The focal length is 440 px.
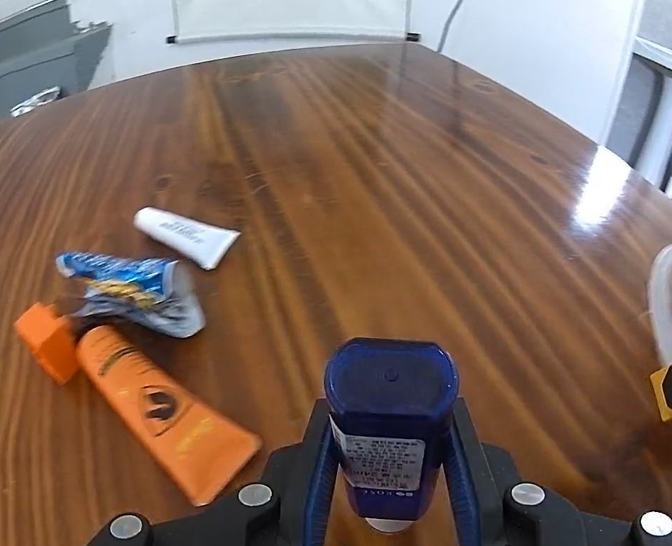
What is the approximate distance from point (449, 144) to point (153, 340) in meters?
0.31

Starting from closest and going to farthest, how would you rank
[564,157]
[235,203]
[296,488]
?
[296,488] < [235,203] < [564,157]

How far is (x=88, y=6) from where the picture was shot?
116.8 cm

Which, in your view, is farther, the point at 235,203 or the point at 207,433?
the point at 235,203

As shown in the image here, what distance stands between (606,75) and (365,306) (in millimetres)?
1273

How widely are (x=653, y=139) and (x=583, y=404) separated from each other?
224.4cm

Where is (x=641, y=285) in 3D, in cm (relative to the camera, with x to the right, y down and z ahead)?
(21.0, 0.6, 24.7)

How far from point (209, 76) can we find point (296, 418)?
22.16 inches

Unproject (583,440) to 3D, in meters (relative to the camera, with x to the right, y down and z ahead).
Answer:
(0.114, 0.078, 0.169)

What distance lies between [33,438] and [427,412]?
0.20m

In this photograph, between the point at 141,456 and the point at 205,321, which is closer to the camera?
the point at 141,456

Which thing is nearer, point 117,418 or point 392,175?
point 117,418

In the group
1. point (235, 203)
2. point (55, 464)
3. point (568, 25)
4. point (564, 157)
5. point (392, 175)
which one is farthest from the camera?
point (568, 25)

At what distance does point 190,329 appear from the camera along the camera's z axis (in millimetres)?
216

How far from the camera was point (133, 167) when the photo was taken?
37.1cm

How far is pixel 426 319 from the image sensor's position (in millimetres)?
228

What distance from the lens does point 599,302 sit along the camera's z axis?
0.772 feet

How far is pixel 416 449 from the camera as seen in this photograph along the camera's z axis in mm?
91

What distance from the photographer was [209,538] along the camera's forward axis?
0.212 ft

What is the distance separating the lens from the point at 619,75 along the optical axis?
1011 millimetres

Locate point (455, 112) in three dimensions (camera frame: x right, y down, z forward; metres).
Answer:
(0.132, -0.184, 0.461)

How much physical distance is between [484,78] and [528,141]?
0.24m

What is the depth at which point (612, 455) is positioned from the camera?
160 millimetres
